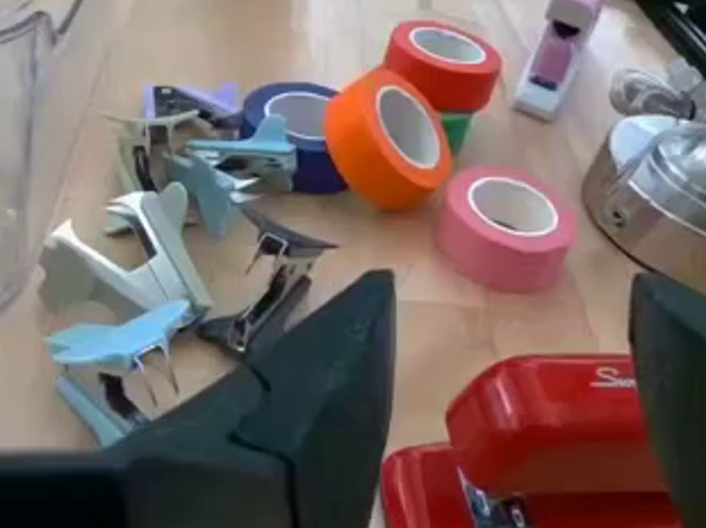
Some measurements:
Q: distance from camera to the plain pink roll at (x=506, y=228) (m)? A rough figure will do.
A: 0.32 metres
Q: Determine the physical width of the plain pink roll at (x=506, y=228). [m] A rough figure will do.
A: 0.06 metres
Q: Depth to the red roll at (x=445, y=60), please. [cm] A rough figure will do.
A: 38 centimetres
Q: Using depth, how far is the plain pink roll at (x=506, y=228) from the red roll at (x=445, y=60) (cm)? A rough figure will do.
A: 11 centimetres
